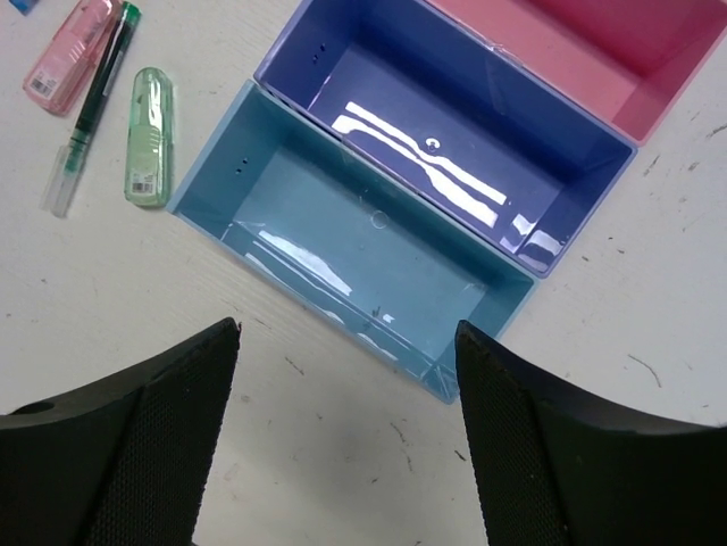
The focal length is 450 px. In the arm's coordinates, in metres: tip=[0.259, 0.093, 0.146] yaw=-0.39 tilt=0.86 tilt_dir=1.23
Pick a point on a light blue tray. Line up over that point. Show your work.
Light blue tray: pixel (369, 255)
Spot straight below the gripper: (366, 299)
Error right in the picture ~ 0.002 m
Error up in the picture ~ 0.028 m
Picture right, in the arm's axes = (cos(yaw), sin(yaw)) = (cos(-0.39), sin(-0.39)) = (0.925, -0.380)
Picture up, in the arm's axes = (-sin(yaw), cos(yaw)) = (0.380, 0.925)
Move = error right * picture right + error up * picture up = 0.002 * (0.925, -0.380) + 0.028 * (0.380, 0.925) = (0.012, 0.025) m
New position = tip + move = (0.259, 0.093) + (0.012, 0.025) = (0.271, 0.118) m
Length of the move = sqrt(0.012**2 + 0.025**2) = 0.028 m
Lined up before moving (within 0.02 m)? 0.028 >= 0.02, so no
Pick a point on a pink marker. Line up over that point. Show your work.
Pink marker: pixel (53, 84)
Spot straight below the gripper: (366, 299)
Error right in the picture ~ -0.196 m
Error up in the picture ~ 0.133 m
Picture right, in the arm's axes = (cos(yaw), sin(yaw)) = (cos(-0.39), sin(-0.39)) = (0.925, -0.380)
Picture up, in the arm's axes = (-sin(yaw), cos(yaw)) = (0.380, 0.925)
Move = error right * picture right + error up * picture up = -0.196 * (0.925, -0.380) + 0.133 * (0.380, 0.925) = (-0.131, 0.198) m
New position = tip + move = (0.259, 0.093) + (-0.131, 0.198) = (0.128, 0.291) m
Length of the move = sqrt((-0.131)**2 + 0.198**2) = 0.237 m
Lined up before moving (within 0.02 m)? 0.237 >= 0.02, so no
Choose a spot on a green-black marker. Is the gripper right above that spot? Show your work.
Green-black marker: pixel (72, 156)
Spot straight below the gripper: (366, 299)
Error right in the picture ~ -0.188 m
Error up in the picture ~ 0.090 m
Picture right, in the arm's axes = (cos(yaw), sin(yaw)) = (cos(-0.39), sin(-0.39)) = (0.925, -0.380)
Picture up, in the arm's axes = (-sin(yaw), cos(yaw)) = (0.380, 0.925)
Move = error right * picture right + error up * picture up = -0.188 * (0.925, -0.380) + 0.090 * (0.380, 0.925) = (-0.140, 0.155) m
New position = tip + move = (0.259, 0.093) + (-0.140, 0.155) = (0.119, 0.248) m
Length of the move = sqrt((-0.140)**2 + 0.155**2) = 0.209 m
Lined up (within 0.02 m)? 0.209 >= 0.02, so no
